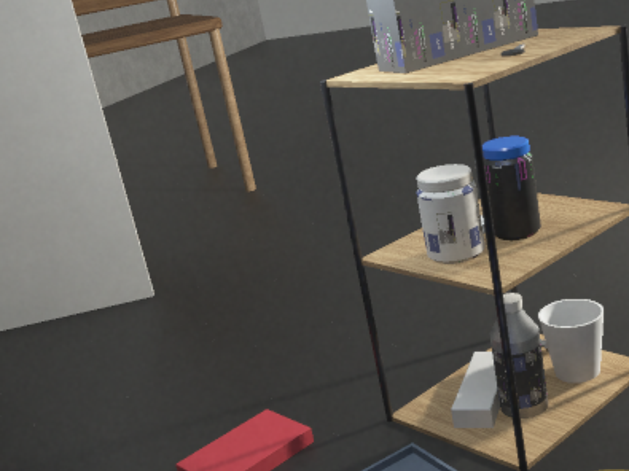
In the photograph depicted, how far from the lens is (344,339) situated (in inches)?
58.50

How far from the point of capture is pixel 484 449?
43.17 inches

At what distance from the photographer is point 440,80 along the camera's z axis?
3.090ft

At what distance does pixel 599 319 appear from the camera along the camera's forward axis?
1161 millimetres

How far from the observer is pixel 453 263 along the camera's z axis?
1068mm

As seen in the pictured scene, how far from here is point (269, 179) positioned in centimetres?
255.7

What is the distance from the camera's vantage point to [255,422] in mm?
1248

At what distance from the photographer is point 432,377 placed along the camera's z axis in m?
1.305
